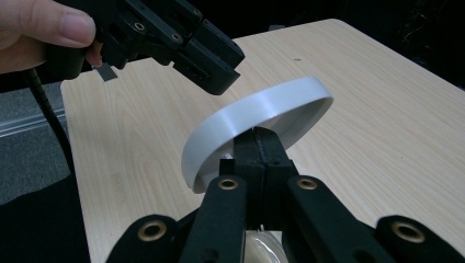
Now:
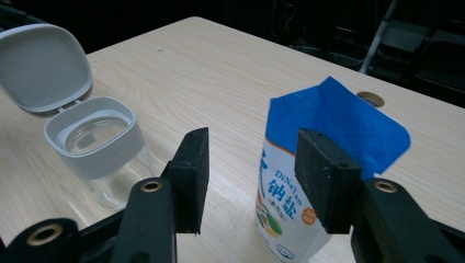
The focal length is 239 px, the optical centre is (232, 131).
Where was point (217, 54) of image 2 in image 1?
[372, 84]
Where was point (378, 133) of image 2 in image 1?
moved
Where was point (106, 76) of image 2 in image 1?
hidden
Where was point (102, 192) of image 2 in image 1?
out of view
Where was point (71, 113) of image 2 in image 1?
hidden
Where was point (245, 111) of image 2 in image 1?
[426, 197]
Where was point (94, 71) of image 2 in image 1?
hidden
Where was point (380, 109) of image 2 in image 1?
out of view
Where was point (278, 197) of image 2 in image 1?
out of view
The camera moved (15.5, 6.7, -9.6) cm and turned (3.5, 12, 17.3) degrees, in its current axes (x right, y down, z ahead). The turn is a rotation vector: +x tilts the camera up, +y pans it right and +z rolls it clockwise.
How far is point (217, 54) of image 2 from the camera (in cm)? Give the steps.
In image 1: (372, 84)
Lens distortion: small
Without the rotation = (372, 84) rotated by (-3.5, -12, -17.3) degrees = (295, 74)
Disparity in x = 295 − 217 = 78 px
Pixels from centre = 295 − 232 = 63 px
Depth = (focal length × move right − pixels from centre × move ahead) ÷ disparity = (239 × 15.5 − 63 × (-9.6)) ÷ 78 = (3704.5 − (-604.8)) ÷ 78 = 4309.3 ÷ 78 = 55.2 cm
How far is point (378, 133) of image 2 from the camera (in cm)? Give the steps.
In image 1: it moved, so can't triangulate
Depth by eye ≈ 10.1 cm
